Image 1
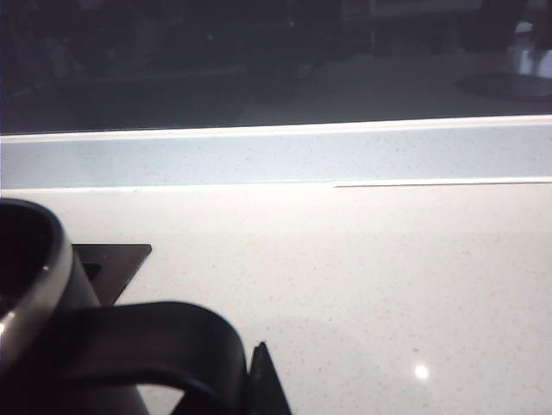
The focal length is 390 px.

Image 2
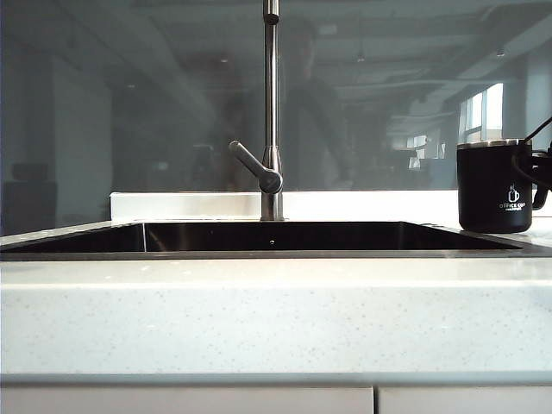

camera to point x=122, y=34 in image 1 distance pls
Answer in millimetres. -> Approximately 345 mm.
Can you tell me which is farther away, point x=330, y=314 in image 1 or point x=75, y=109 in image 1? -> Point x=75, y=109 in image 1 is deeper.
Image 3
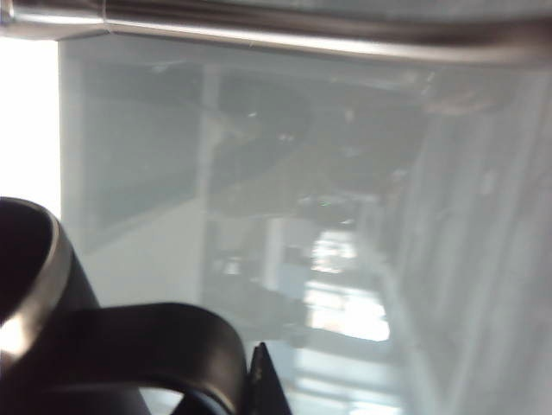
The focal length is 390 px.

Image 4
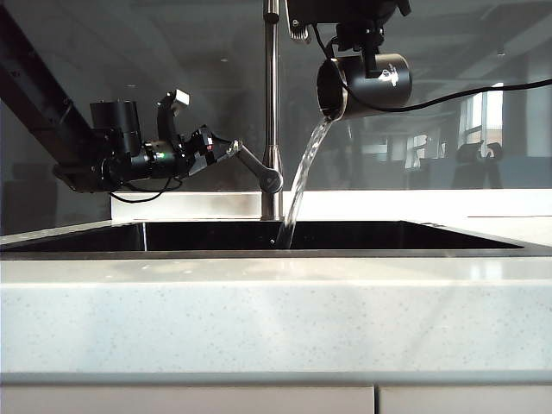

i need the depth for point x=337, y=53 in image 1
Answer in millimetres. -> The camera is 336 mm from point x=337, y=53 in image 1.
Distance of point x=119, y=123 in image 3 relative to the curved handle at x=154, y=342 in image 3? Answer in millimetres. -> It comes to 294 mm.
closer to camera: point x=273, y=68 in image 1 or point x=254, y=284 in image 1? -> The closer one is point x=254, y=284 in image 1.
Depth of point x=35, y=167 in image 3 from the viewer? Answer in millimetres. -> Its depth is about 331 mm.
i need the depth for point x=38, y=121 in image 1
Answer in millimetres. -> 391 mm or so.
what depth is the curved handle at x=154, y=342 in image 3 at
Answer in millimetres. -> Around 74 mm.
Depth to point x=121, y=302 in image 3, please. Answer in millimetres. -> Its depth is about 370 mm.
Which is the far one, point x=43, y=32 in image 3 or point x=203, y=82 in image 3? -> Point x=203, y=82 in image 3 is deeper.
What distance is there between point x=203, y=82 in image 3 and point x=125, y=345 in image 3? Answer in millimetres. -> I'd say 269 mm.
